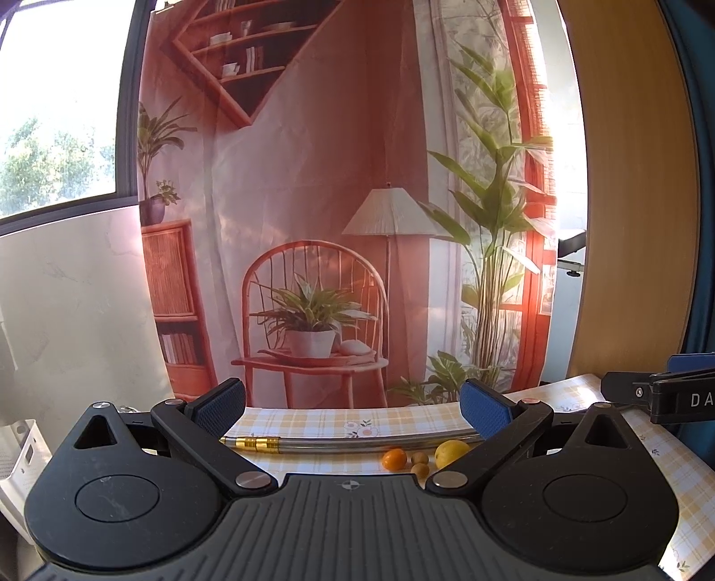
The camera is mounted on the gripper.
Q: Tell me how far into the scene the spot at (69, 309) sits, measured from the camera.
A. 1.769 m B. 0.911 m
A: B.
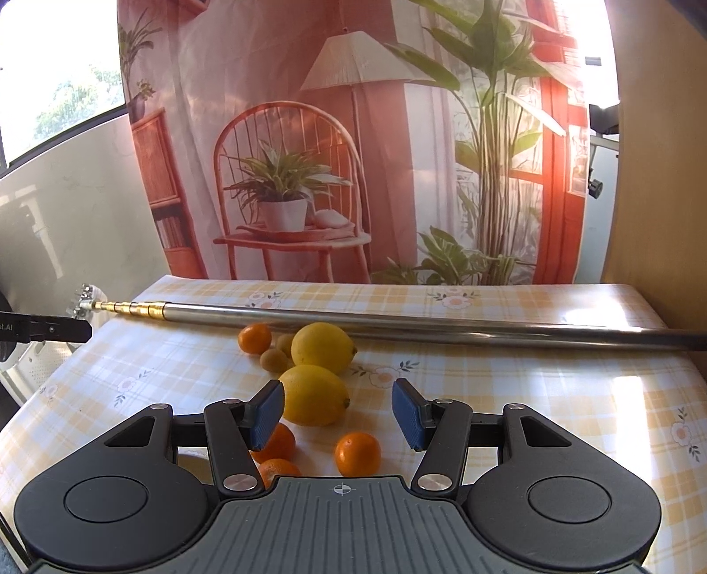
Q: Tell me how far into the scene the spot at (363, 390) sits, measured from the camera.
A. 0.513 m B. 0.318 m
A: B.
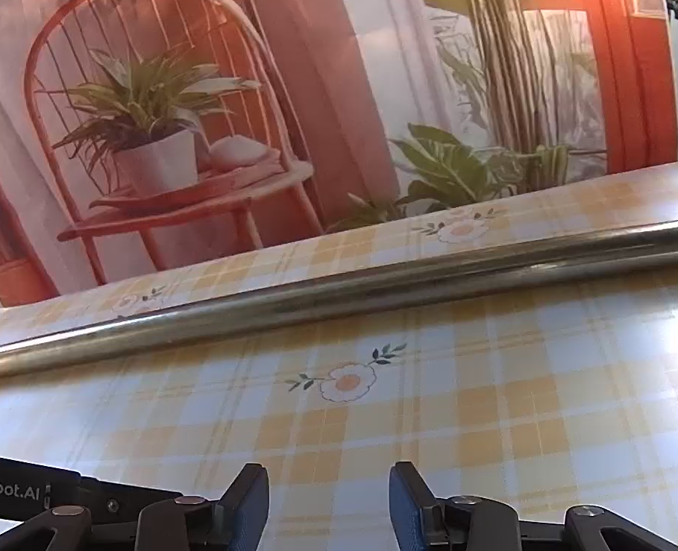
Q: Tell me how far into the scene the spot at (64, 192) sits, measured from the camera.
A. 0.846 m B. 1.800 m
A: A.
